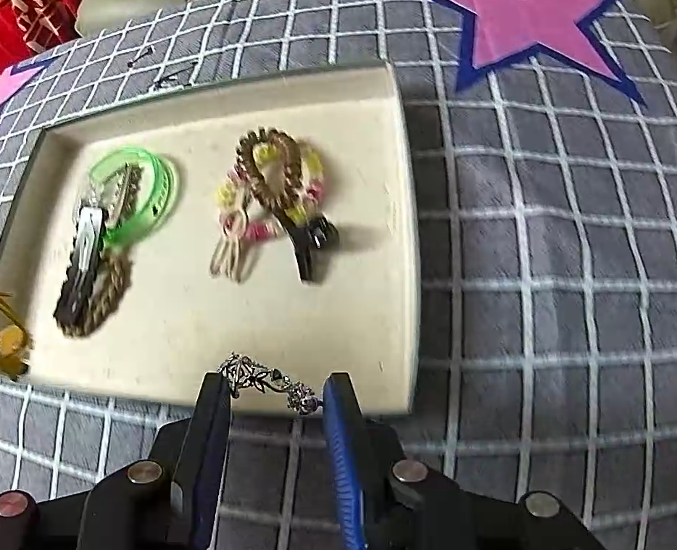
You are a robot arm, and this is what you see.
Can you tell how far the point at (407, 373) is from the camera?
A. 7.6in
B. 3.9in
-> A
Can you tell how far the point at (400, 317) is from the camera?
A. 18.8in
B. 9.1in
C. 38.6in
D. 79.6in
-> B
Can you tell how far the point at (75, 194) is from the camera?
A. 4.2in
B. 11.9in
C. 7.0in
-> B
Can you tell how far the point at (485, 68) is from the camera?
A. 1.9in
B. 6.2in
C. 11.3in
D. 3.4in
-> C
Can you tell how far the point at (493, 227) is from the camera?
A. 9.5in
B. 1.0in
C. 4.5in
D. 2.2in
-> A
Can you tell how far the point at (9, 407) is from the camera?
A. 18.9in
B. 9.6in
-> B
